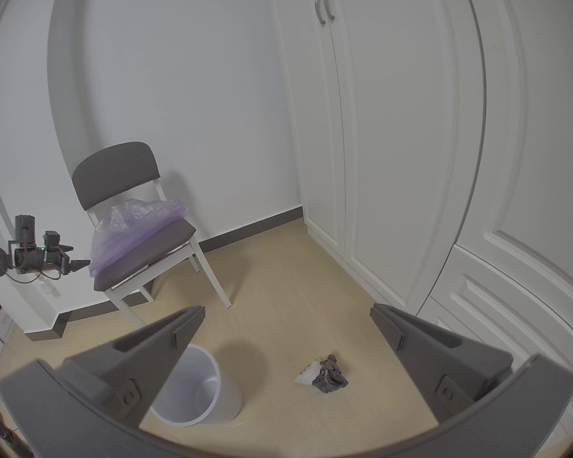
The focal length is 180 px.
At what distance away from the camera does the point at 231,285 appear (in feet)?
2.995

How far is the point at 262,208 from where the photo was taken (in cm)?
121.0

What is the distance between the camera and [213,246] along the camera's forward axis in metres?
1.174

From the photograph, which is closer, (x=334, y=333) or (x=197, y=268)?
(x=334, y=333)

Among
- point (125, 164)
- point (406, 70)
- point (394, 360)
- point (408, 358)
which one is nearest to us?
point (408, 358)

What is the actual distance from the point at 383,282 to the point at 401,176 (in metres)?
0.397

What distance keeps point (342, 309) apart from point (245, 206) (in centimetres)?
82.8

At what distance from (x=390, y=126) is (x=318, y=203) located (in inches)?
20.95

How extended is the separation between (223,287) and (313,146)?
0.817m

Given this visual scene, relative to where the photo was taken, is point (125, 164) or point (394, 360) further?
point (125, 164)

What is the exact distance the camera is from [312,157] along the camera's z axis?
2.480 ft

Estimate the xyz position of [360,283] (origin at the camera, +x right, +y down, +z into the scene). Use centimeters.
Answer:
(33.8, 25.2, 78.4)

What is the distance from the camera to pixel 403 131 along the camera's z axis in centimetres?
33.3

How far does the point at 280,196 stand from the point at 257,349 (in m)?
0.917

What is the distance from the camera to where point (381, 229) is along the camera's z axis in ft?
1.740

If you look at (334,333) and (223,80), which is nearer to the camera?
(334,333)

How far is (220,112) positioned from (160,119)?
322 millimetres

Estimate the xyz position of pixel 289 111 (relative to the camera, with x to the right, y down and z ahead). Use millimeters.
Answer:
(17, -568, 776)

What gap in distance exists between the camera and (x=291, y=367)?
21.44 inches

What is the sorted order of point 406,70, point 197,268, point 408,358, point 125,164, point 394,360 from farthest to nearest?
point 197,268
point 125,164
point 394,360
point 406,70
point 408,358

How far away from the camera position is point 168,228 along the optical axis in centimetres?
59.6

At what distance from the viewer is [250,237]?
1250 millimetres

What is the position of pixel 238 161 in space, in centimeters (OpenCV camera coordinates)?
(-28.3, -39.5, 100.4)
